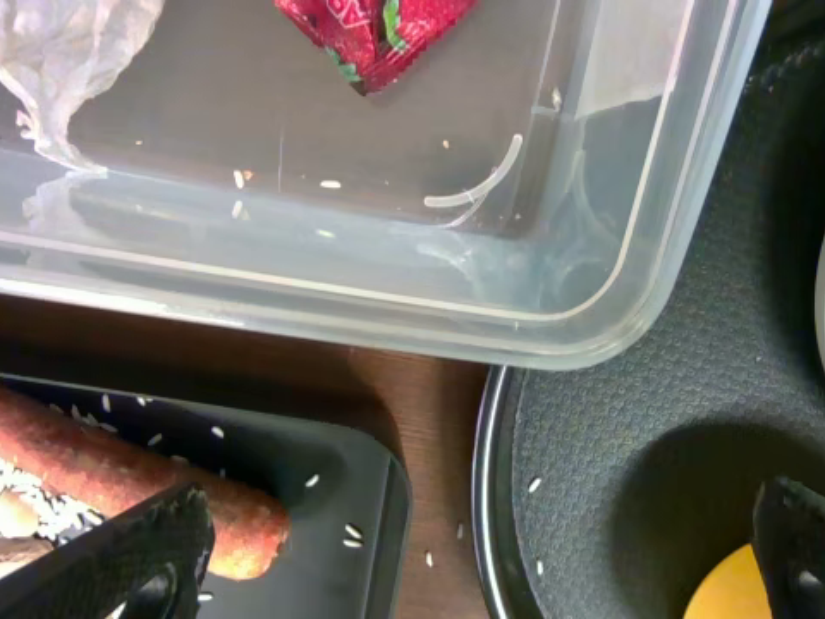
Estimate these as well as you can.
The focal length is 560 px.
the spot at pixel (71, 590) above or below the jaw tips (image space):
below
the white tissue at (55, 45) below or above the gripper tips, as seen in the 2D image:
above
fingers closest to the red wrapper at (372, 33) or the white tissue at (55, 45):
the red wrapper
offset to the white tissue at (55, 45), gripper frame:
left by 12.3 cm, up by 7.1 cm, forward by 10.4 cm
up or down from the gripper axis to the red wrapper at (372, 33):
up
